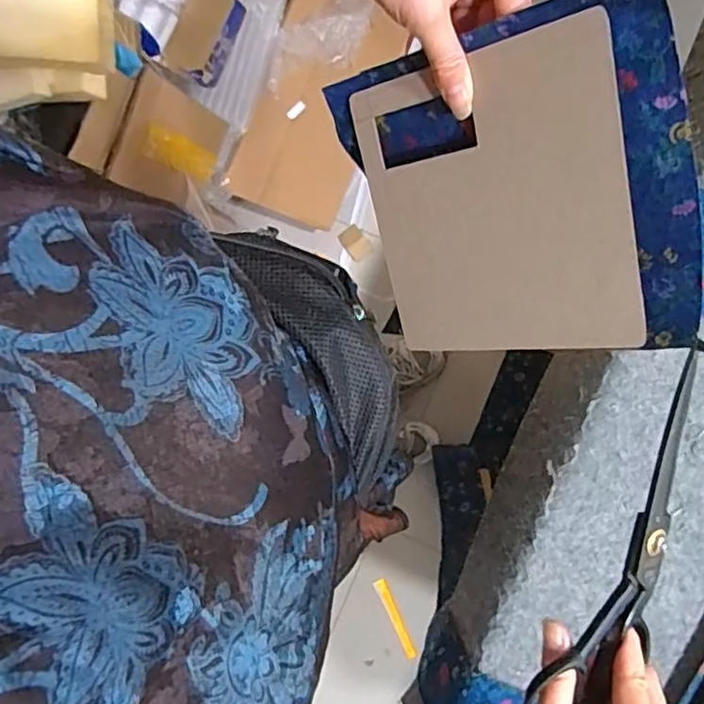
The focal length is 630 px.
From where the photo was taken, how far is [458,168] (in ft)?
1.289

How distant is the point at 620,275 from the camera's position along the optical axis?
1.111ft

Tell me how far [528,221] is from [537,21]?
0.346ft

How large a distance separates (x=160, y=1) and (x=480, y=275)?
32.75 inches

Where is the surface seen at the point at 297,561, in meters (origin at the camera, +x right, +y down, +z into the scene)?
(-0.024, 0.099, 0.303)

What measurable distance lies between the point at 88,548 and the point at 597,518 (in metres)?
0.568

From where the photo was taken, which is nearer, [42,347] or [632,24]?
[42,347]

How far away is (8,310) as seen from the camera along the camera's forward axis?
0.211 meters

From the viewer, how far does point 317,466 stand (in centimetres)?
33.6

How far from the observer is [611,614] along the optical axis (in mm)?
341

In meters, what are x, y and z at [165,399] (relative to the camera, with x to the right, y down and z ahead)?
(-0.067, 0.018, 0.247)

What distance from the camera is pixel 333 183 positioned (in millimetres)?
1440

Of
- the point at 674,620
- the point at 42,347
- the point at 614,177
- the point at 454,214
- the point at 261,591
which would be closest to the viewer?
the point at 42,347

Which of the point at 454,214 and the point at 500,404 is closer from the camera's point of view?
the point at 454,214

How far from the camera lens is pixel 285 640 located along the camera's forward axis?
0.282 m

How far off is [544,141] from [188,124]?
927 mm

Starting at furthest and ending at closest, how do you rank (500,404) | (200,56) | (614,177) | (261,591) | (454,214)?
(500,404)
(200,56)
(454,214)
(614,177)
(261,591)

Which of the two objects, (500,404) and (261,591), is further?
(500,404)

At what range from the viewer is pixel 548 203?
0.352 metres

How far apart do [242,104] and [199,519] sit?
1207 mm

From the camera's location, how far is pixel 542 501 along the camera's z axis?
669 millimetres

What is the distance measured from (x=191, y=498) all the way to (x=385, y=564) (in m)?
1.249

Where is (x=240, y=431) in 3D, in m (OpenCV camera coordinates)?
(-0.046, 0.035, 0.283)
